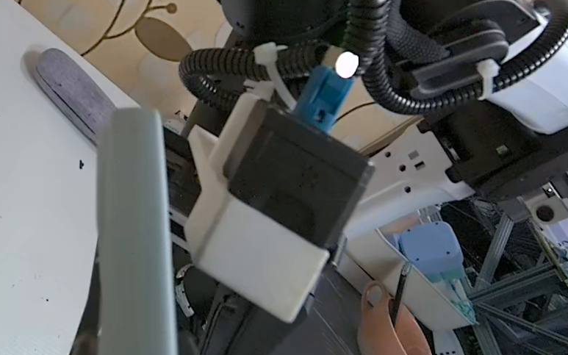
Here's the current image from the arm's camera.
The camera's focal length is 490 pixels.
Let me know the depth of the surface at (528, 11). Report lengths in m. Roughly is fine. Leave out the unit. 0.28
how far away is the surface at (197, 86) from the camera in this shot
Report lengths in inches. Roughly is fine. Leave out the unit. 9
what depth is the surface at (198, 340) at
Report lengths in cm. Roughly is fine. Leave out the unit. 20
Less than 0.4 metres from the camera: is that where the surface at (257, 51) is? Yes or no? yes
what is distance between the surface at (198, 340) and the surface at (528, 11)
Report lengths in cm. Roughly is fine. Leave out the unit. 22
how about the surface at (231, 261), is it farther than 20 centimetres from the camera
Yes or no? no
